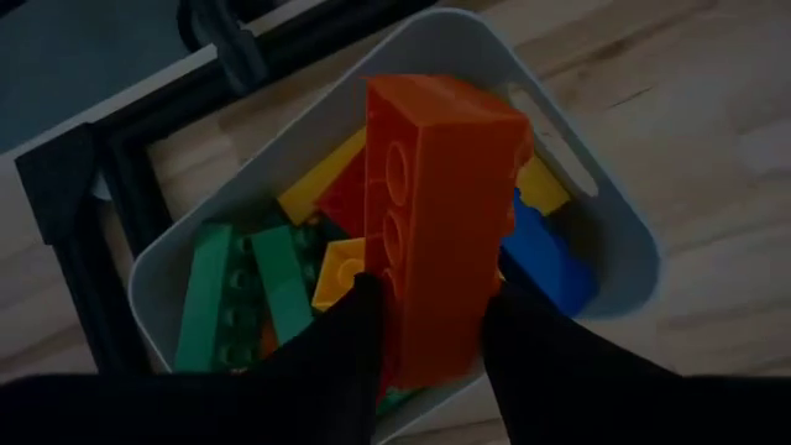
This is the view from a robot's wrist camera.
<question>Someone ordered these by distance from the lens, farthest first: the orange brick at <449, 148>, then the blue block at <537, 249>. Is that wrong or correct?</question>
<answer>wrong</answer>
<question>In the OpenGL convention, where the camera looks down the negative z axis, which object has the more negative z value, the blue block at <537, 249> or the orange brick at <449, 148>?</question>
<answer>the blue block</answer>
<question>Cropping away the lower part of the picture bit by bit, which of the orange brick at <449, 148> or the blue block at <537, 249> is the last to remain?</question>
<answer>the orange brick</answer>
